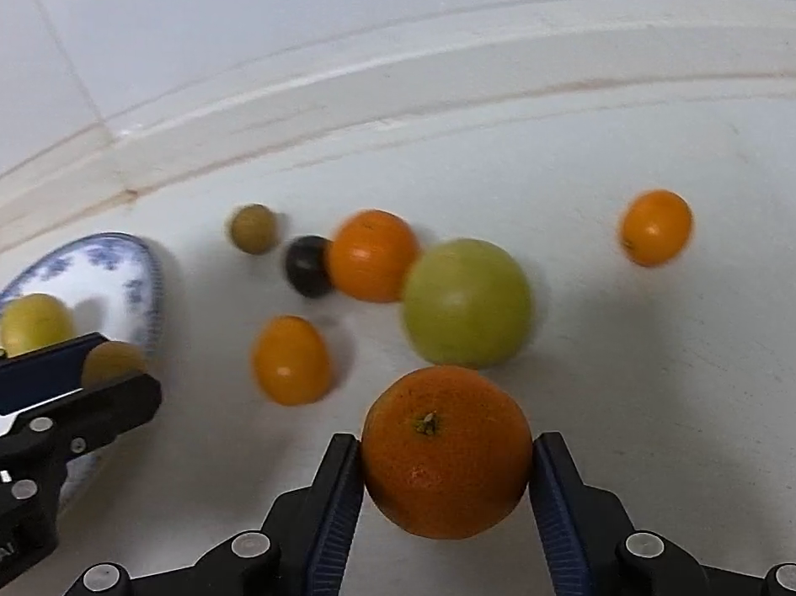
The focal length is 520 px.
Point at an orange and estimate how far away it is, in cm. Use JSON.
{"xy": [445, 436], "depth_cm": 10.3}
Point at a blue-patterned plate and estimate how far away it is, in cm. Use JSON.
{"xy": [108, 277], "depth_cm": 26.9}
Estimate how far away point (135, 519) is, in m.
0.18
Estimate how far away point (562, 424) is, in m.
0.18
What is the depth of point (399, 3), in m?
0.28
